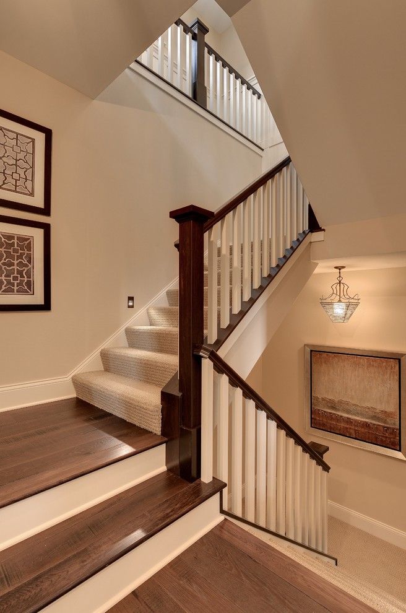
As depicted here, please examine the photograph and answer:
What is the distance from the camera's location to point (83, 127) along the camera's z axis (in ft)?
8.07

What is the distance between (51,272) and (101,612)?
1932 millimetres

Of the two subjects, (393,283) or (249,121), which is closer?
(393,283)

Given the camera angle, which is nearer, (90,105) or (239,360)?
(239,360)

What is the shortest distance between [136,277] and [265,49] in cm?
188

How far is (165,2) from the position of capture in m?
1.73

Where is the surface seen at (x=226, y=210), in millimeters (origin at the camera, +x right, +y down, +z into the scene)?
(133, -552, 1780)

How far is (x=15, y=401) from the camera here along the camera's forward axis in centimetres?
210

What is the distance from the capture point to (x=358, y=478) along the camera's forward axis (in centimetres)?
343

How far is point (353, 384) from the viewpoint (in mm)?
3443

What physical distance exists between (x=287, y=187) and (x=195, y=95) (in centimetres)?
185

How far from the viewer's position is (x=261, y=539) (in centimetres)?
140

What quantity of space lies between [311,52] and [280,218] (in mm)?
995

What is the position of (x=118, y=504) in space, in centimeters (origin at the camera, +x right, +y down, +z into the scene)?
(-38, 88, 138)

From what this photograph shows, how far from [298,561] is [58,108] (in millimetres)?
3097

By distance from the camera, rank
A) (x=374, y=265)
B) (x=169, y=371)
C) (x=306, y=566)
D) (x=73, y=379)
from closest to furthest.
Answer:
(x=306, y=566) < (x=169, y=371) < (x=73, y=379) < (x=374, y=265)

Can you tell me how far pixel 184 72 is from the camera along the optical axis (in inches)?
135

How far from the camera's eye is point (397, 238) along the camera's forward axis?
2264mm

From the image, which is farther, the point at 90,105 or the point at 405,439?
the point at 405,439

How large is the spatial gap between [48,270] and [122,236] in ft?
2.43

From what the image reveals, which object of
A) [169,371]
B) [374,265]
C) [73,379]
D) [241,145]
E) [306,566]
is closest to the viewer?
[306,566]

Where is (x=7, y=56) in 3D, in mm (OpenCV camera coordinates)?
(-1290, -1654, 2049)

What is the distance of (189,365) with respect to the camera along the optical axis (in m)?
1.57
